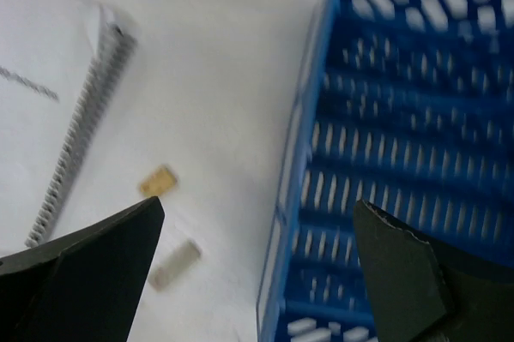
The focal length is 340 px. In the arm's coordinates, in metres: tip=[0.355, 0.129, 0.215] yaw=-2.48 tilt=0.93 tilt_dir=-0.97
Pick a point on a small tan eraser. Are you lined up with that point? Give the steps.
Small tan eraser: pixel (161, 181)
Where the gripper would land if lowered vertically: (251, 194)
Gap right in the picture: about -0.088 m
Gap up in the picture: about 0.012 m
Picture right, in the arm's axes = (cos(yaw), sin(yaw)) = (cos(-2.48), sin(-2.48)) = (-0.789, -0.614)
Picture up, in the arm's axes = (-sin(yaw), cos(yaw)) = (0.614, -0.789)
Move = gap right * picture right + gap up * picture up = -0.088 * (-0.789, -0.614) + 0.012 * (0.614, -0.789) = (0.077, 0.045) m
Goal = tip + move = (0.355, 0.129) + (0.077, 0.045) = (0.432, 0.174) m
Length of the move = sqrt(0.077^2 + 0.045^2) = 0.089 m
Lined up (within 0.02 m)? 0.089 >= 0.02, so no
